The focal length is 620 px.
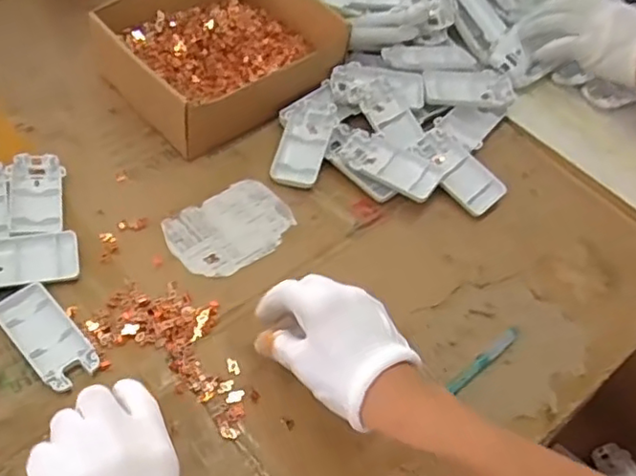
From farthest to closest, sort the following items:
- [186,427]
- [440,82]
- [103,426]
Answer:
1. [440,82]
2. [186,427]
3. [103,426]

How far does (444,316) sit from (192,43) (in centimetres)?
38.7

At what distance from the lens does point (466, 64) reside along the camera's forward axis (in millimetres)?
708

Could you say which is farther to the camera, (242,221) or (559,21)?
(559,21)

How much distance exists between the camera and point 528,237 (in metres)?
0.621

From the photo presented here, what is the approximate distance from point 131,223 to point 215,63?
217mm

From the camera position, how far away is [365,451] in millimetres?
464

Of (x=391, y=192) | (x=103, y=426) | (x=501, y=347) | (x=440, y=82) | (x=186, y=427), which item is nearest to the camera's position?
(x=103, y=426)

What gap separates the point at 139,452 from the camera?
322 mm

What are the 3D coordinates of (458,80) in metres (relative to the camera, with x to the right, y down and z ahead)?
(0.141, -0.160, 0.693)

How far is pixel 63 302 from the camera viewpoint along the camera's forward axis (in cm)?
49.2

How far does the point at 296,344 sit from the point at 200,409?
0.099 metres

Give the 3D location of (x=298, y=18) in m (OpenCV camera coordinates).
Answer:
(-0.024, -0.233, 0.699)

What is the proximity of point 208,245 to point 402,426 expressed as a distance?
0.809 ft

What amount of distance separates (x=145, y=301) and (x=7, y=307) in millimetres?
110

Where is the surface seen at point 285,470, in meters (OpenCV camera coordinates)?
(-0.024, 0.171, 0.446)

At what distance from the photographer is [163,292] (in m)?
0.510

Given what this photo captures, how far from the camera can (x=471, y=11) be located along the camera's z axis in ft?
2.479

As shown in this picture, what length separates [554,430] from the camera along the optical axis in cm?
51.1

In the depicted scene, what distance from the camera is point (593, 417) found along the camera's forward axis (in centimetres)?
90.2

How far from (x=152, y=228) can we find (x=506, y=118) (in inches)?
15.29

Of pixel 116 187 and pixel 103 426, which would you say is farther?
pixel 116 187

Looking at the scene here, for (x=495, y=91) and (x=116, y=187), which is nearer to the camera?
(x=116, y=187)
